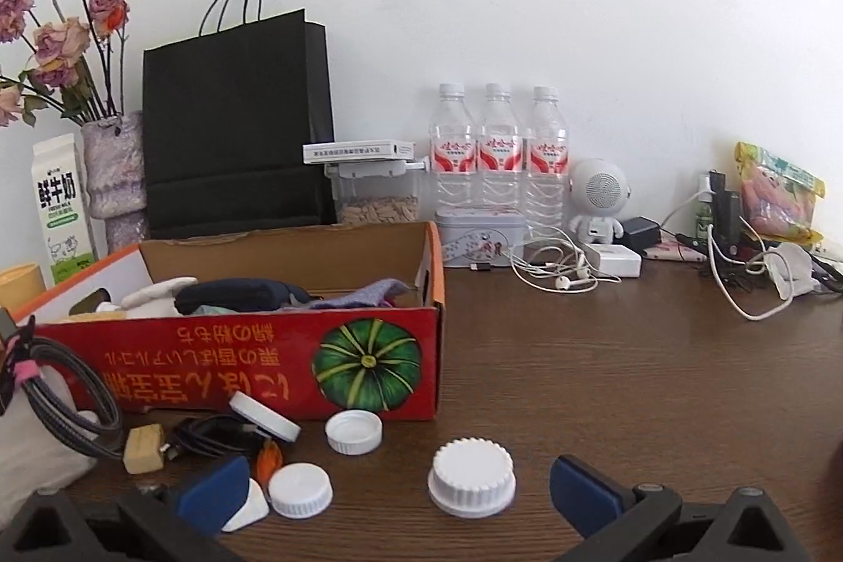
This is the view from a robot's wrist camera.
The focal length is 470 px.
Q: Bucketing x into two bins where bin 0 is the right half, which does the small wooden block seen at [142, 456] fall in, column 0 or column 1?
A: column 1
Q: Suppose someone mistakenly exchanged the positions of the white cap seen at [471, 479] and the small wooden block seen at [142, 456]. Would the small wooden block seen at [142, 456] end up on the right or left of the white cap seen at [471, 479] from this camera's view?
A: right
